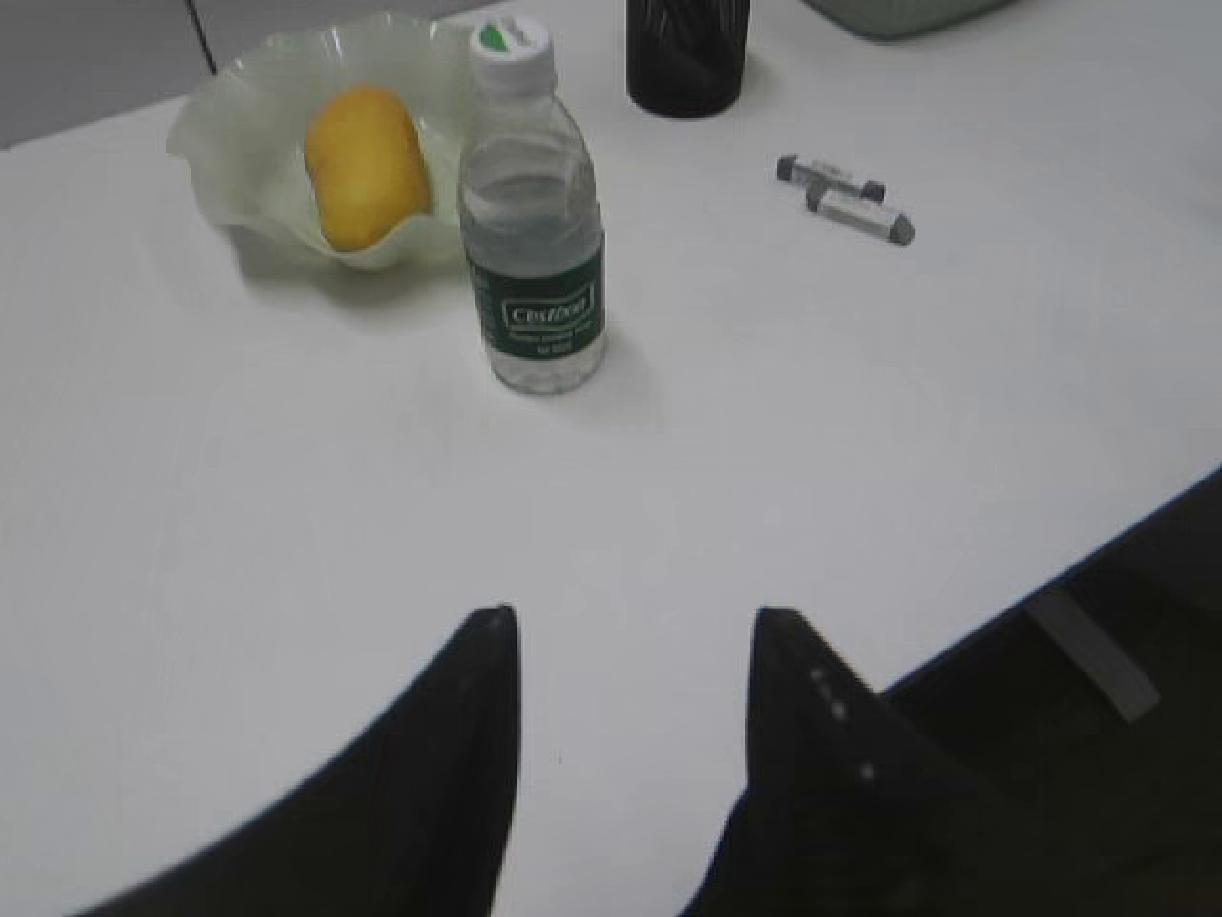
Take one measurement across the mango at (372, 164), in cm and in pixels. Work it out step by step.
Physical size: about 6.0 cm
Opposite edges: (311, 179), (420, 153)
Apparent size = sqrt((420 - 311)^2 + (179 - 153)^2) = 112 px
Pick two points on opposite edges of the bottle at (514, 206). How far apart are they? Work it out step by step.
Physical size: about 5.5 cm
Opposite edges: (461, 214), (593, 195)
Apparent size = sqrt((593 - 461)^2 + (214 - 195)^2) = 133 px
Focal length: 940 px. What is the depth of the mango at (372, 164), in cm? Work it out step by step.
Depth = focal length * physical size / apparent size = 940 * 6.0 / 112 = 50.4 cm
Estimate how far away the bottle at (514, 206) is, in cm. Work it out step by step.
Depth = focal length * physical size / apparent size = 940 * 5.5 / 133 = 38.9 cm
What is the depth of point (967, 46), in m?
0.649
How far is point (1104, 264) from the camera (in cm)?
50.9
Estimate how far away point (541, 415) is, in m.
0.447
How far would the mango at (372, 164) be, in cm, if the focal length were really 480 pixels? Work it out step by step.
Depth = focal length * physical size / apparent size = 480 * 6.0 / 112 = 25.7 cm
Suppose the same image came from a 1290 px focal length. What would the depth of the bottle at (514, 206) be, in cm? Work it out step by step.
Depth = focal length * physical size / apparent size = 1290 * 5.5 / 133 = 53.3 cm
